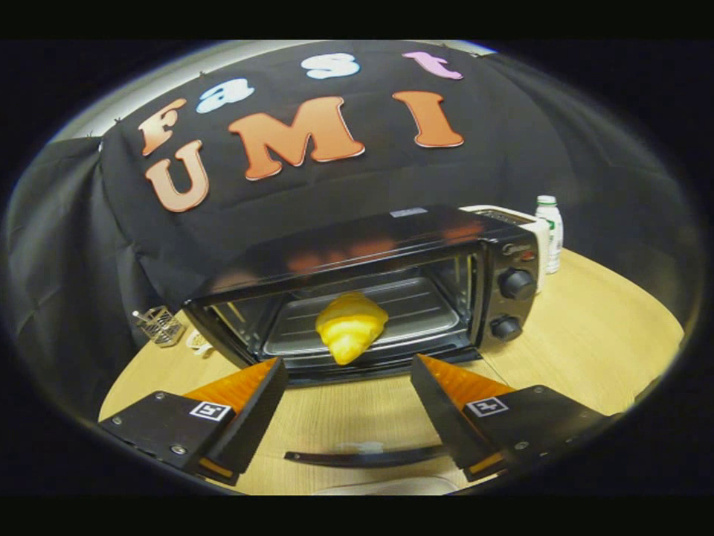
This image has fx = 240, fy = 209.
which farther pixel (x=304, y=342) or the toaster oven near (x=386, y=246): Pixel (x=304, y=342).
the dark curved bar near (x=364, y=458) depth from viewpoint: 16.1 cm.
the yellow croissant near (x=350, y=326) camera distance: 25.1 cm.
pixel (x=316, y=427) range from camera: 21.3 cm.
